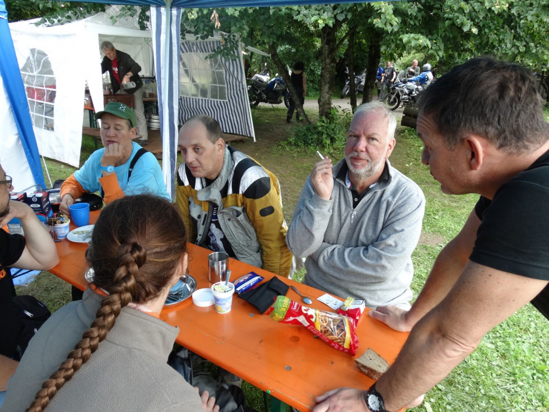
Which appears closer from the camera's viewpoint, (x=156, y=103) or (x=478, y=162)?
(x=478, y=162)

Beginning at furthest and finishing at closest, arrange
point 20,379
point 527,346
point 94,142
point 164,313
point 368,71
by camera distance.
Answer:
1. point 368,71
2. point 94,142
3. point 527,346
4. point 164,313
5. point 20,379

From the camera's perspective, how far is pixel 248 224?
8.14 feet

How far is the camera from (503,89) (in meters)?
1.01

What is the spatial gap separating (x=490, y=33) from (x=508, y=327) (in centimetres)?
511

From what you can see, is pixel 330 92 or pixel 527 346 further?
pixel 330 92

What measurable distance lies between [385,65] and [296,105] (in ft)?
49.8

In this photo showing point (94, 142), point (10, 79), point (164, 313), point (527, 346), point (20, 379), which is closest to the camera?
point (20, 379)

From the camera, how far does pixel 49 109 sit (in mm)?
6605

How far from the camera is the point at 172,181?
15.7 ft

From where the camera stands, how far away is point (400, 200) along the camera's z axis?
209cm

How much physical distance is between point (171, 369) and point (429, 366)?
76 cm

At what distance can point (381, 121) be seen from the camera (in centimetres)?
219

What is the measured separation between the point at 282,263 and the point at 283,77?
696cm

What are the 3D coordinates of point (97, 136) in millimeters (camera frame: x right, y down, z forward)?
(-3648, -1434, 7234)

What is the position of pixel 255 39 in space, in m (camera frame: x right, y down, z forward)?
(-0.42, -3.72, 7.84)

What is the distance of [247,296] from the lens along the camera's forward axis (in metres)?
1.71

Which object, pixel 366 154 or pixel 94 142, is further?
pixel 94 142

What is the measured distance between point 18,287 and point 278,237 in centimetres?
271

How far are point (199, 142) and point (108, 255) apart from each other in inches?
56.6

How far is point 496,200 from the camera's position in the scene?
0.96 meters

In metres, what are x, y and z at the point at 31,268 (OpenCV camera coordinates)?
(-1.35, 0.35, 1.95)

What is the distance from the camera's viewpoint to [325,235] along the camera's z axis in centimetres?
227
